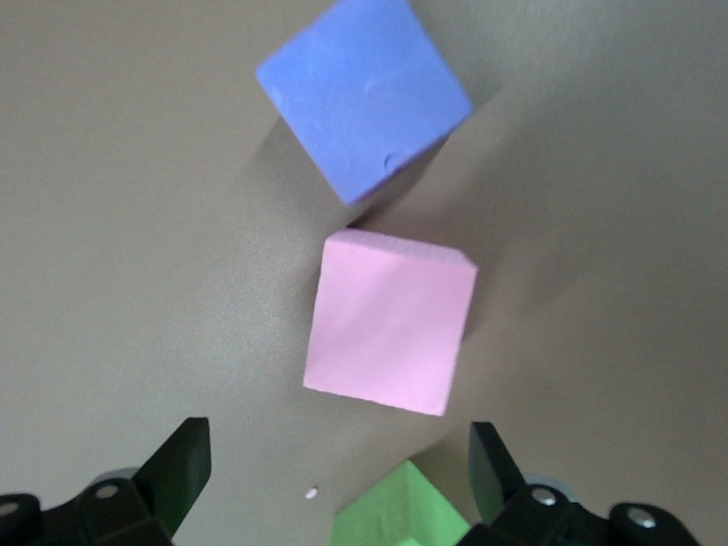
Give the lateral move that would center the gripper on the block at column 362, row 85. Roughly is fine.

Right by 8mm.

How far do you have to raise or lower the gripper, in its own frame, to point straight at the block at column 362, row 85?
A. up by 130mm
B. down by 130mm

A

Looking at this photo, what's the depth of the block at column 362, row 85?
A. 227mm
B. 155mm

B

